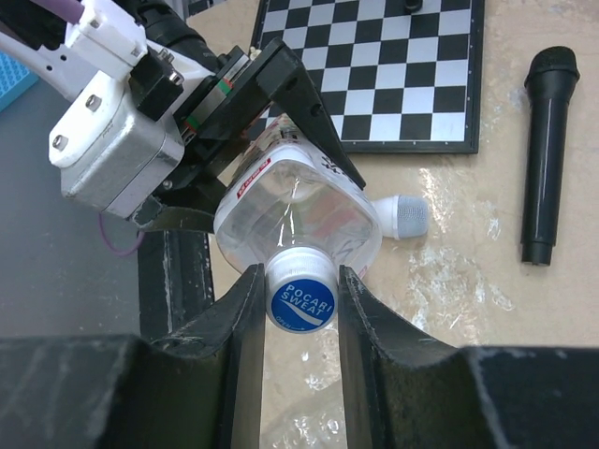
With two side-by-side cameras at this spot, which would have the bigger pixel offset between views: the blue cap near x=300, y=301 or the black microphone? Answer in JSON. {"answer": "the blue cap"}
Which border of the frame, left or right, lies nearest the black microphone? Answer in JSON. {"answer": "right"}
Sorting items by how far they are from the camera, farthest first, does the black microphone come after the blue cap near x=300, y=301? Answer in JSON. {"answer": "no"}
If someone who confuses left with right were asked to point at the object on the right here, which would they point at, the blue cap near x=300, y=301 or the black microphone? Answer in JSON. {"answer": "the blue cap"}
